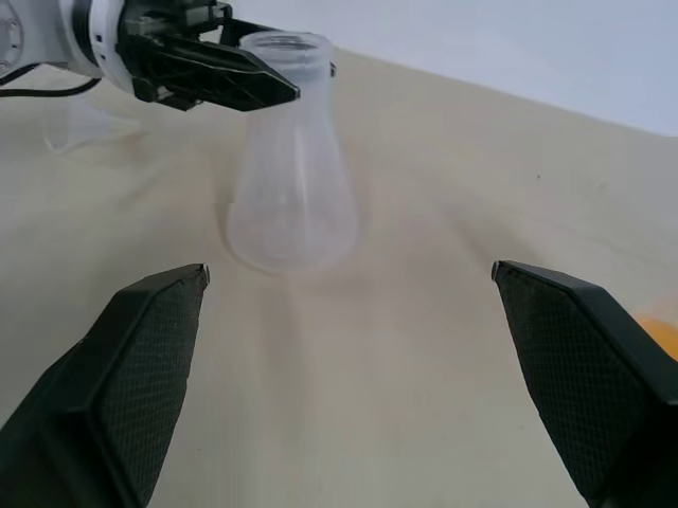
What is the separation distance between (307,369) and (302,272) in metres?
0.076

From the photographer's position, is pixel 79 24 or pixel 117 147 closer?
pixel 79 24

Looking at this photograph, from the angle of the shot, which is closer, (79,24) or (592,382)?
(592,382)

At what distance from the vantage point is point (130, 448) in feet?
0.206

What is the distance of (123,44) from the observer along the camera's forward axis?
195 millimetres

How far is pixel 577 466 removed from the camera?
0.228 ft

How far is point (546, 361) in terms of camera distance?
0.079 metres

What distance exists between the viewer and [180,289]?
0.275 ft

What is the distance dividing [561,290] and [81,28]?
25.5cm

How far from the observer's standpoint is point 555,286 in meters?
0.076

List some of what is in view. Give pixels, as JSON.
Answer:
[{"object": "faint clear funnel", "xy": [90, 129]}]

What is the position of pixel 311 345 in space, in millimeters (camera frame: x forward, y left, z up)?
(234, 12, -52)

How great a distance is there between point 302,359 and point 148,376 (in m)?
0.164

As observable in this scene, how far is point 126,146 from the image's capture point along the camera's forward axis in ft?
1.252

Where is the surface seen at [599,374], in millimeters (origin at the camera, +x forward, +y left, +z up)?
(65, -42, -19)

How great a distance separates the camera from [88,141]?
37.5cm

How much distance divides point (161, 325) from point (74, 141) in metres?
0.377

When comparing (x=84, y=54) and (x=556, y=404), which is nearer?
(x=556, y=404)
